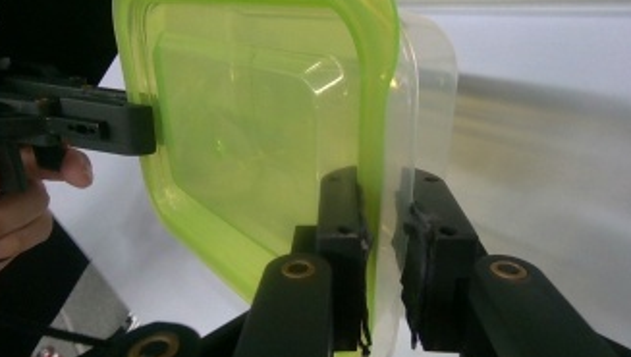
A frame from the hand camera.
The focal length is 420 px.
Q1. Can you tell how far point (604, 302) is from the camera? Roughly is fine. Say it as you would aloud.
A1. five inches

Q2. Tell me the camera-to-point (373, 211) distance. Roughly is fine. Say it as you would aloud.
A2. four inches

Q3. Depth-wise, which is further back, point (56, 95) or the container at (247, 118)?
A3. point (56, 95)

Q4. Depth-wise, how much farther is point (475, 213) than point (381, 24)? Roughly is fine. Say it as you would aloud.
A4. four inches

